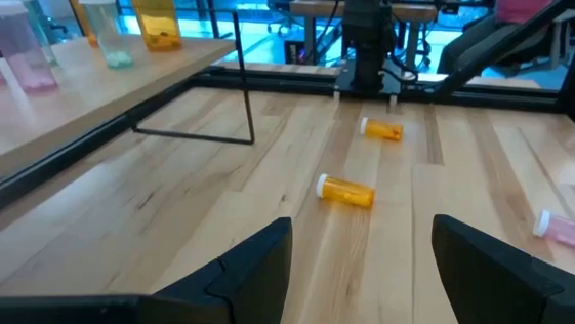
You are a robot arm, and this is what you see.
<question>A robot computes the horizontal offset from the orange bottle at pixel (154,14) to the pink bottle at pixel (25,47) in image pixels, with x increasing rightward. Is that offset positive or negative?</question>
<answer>negative</answer>
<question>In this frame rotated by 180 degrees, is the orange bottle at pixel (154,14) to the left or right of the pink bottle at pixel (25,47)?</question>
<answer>left</answer>
